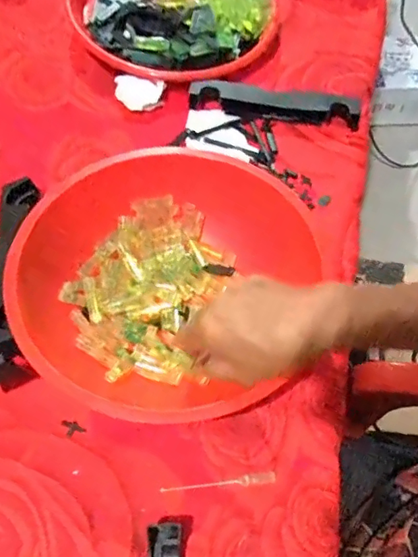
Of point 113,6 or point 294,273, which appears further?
point 113,6

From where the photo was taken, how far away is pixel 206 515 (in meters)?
0.37

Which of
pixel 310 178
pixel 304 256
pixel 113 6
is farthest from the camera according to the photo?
pixel 113 6

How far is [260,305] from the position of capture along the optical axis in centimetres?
33.2

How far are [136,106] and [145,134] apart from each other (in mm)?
36

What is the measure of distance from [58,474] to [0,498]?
0.04 metres

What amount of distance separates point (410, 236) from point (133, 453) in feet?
3.35

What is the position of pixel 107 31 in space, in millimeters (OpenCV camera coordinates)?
(-122, -300, 656)

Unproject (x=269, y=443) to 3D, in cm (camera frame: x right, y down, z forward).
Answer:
(5.0, 13.5, 39.4)

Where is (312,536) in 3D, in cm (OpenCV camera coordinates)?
(7.9, 19.7, 35.7)

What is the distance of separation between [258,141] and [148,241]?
193 millimetres

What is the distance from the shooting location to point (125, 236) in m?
0.47

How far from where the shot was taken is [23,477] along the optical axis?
1.259 feet

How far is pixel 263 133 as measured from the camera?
584 millimetres

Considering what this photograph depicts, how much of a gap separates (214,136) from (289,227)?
187mm

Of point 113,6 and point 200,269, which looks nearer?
point 200,269

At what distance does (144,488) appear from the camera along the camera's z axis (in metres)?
0.38

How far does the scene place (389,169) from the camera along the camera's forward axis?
1.20 meters

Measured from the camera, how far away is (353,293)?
32.9 cm

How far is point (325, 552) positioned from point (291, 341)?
17.3cm

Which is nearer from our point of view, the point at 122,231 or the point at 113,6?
the point at 122,231

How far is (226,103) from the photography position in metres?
0.60

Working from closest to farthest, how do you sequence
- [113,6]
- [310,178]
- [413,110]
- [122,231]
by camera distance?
1. [122,231]
2. [310,178]
3. [113,6]
4. [413,110]
